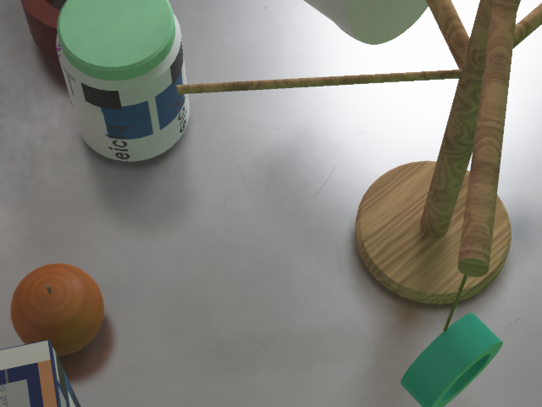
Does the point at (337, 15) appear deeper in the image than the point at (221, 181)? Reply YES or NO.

NO.

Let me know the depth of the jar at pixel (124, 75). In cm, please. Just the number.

74.2

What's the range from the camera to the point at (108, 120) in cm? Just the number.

78.6

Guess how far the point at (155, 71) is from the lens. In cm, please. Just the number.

75.5

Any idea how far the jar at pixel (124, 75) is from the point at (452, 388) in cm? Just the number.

32.5

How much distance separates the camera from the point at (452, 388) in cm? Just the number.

54.0

